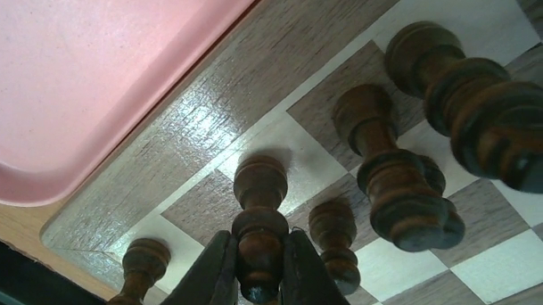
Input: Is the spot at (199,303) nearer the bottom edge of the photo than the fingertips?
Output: yes
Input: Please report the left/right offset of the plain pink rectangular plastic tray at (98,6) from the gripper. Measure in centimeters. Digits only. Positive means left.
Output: 5.4
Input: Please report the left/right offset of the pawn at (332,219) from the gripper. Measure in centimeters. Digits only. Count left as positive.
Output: -2.3
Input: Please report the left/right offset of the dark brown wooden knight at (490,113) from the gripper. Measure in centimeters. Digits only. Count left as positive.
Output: -3.4
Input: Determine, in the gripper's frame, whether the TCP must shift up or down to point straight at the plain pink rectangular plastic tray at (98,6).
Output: up
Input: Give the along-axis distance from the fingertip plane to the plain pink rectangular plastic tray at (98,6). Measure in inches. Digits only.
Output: 1.8
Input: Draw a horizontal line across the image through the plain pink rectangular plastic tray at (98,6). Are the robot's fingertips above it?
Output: no
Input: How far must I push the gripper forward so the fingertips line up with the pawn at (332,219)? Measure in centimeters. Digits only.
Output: 1.8
